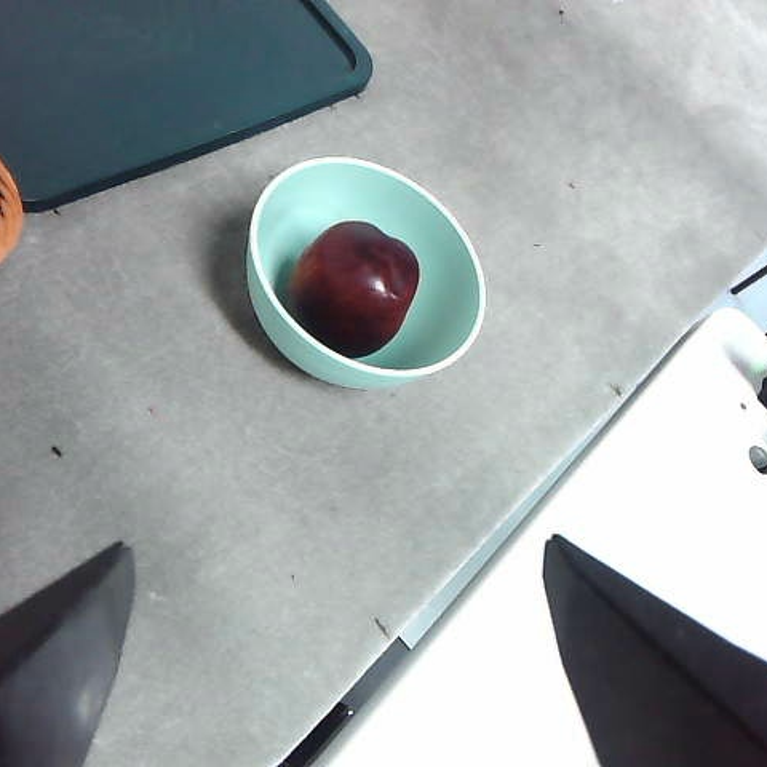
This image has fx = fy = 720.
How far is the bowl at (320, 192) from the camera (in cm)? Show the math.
True span ≈ 11.9 cm
Opposite edges: (323, 158), (399, 384)
Apparent span = √((399 - 323)² + (384 - 158)²) = 238 px
Distance from the camera = focal length · true span / apparent span = 720 · 11.9 / 238 = 36.0 cm
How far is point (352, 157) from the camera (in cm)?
44.4
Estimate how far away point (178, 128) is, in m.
0.40
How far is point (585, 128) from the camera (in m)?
0.55
